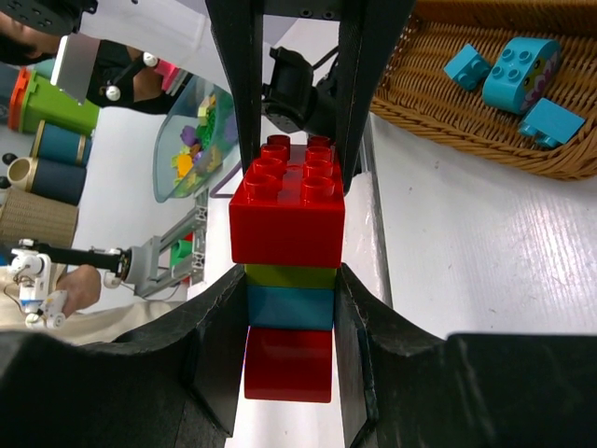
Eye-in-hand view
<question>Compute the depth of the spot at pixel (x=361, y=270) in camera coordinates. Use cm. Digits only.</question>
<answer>45.3</answer>
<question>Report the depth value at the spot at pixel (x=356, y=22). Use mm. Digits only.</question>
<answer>124</answer>
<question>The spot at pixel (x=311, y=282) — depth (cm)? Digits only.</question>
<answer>12.1</answer>
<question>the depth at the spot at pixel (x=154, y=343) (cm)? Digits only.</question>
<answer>6.6</answer>
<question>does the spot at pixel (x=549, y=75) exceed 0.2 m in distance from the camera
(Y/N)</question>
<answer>Y</answer>
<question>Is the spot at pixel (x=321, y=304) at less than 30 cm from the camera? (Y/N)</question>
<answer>Y</answer>
